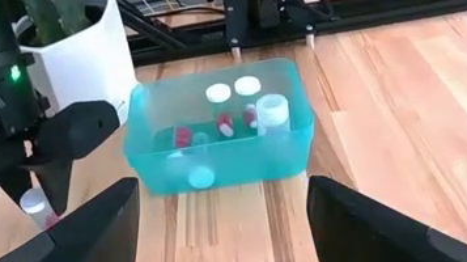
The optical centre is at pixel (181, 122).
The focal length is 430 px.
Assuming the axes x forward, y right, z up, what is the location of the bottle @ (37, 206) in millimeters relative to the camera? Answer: (383, -138, -78)
